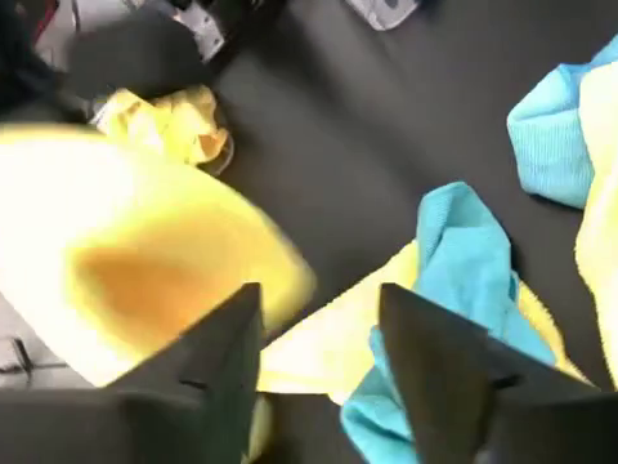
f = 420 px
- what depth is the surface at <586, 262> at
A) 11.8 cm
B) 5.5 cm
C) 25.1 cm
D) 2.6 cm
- C
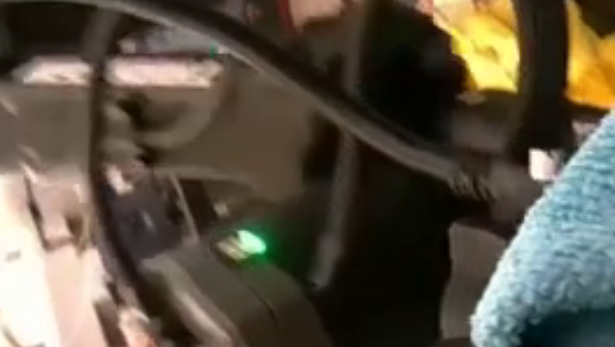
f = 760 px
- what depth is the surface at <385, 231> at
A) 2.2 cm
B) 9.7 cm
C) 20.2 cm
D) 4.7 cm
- C
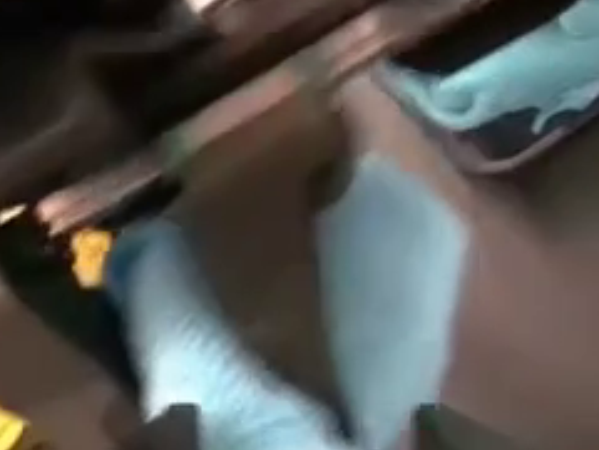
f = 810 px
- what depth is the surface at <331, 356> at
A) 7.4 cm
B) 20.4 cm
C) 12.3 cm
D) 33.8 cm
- C
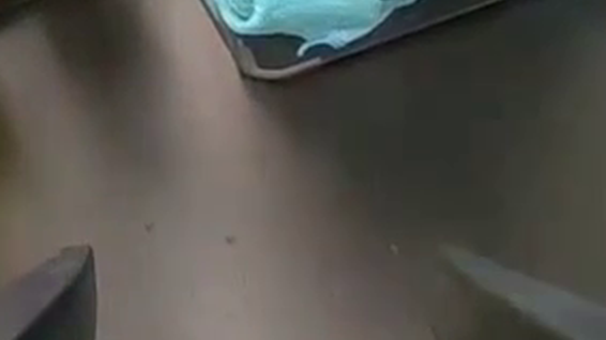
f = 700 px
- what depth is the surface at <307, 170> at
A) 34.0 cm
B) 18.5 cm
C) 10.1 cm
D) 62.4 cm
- A
